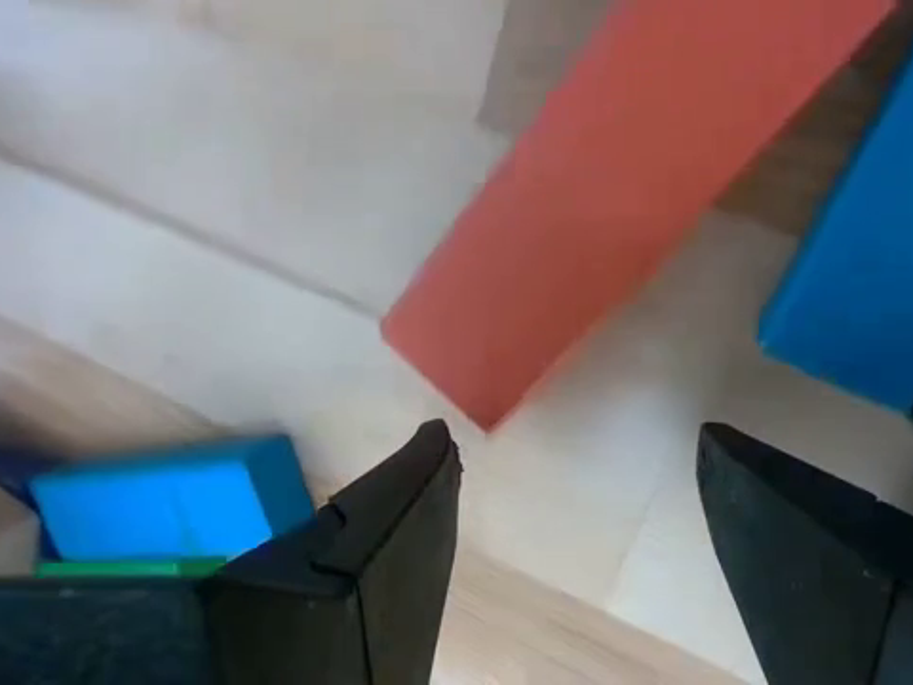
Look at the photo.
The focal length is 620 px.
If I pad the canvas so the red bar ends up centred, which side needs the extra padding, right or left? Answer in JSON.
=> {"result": "right"}
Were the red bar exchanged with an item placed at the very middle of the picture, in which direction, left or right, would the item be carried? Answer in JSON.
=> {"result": "right"}
